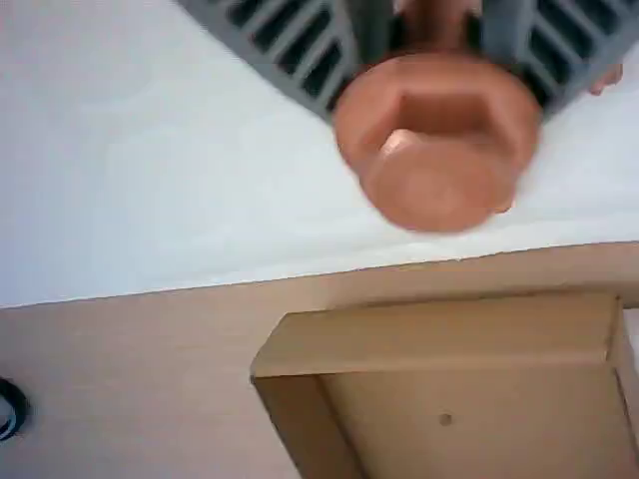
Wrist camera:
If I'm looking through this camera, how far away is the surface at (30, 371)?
24.7 cm
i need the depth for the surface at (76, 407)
25.0 cm
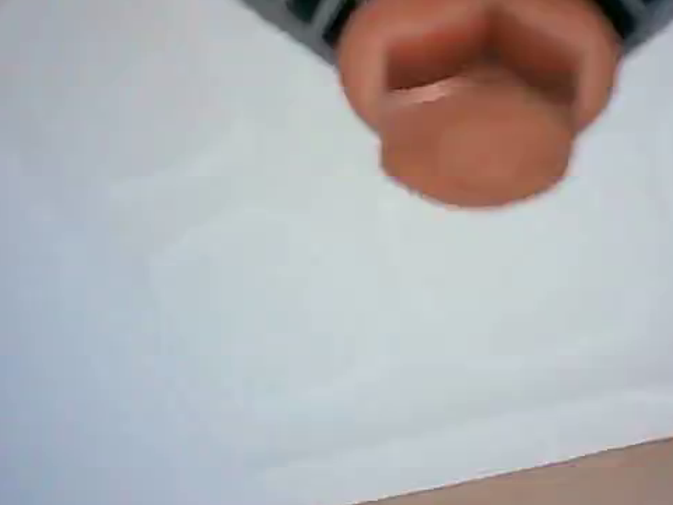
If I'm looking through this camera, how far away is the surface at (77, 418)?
21.9 cm
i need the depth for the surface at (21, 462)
20.8 cm
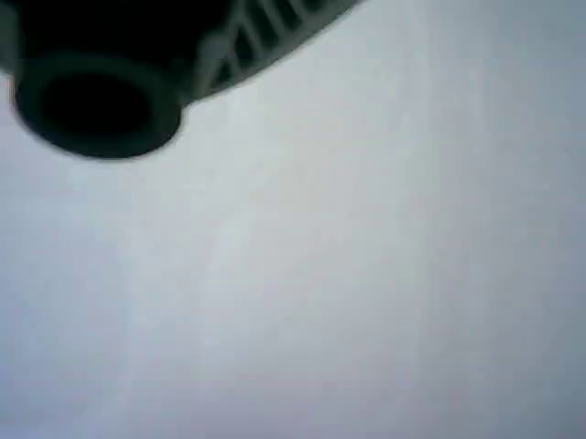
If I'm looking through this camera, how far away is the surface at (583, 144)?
23.5 cm
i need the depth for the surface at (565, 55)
22.7 cm
